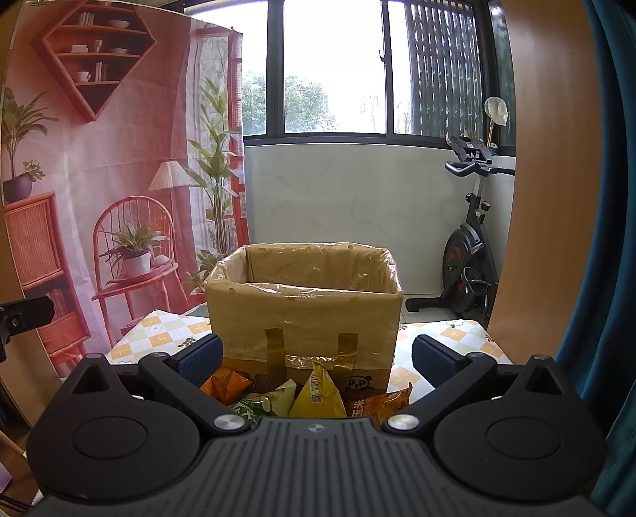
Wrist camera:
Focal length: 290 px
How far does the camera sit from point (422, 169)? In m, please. 1.740 m.
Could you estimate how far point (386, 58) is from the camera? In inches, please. 64.3 in.
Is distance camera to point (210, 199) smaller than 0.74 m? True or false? False.
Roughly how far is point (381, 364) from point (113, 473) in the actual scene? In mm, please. 463 mm.
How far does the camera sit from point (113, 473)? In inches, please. 1.3 in.
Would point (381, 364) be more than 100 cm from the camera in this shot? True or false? False.
